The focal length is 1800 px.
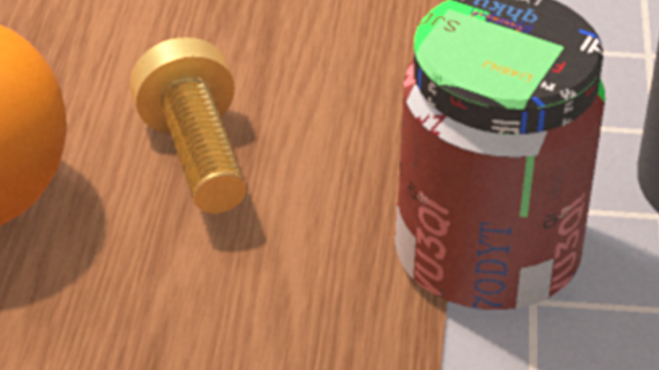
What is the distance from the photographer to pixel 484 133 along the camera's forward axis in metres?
0.579

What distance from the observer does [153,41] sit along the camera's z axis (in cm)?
74.3

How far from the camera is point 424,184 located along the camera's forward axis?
1.980 ft

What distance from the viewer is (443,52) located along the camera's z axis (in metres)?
0.584

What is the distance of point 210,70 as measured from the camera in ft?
2.242

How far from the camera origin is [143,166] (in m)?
0.687
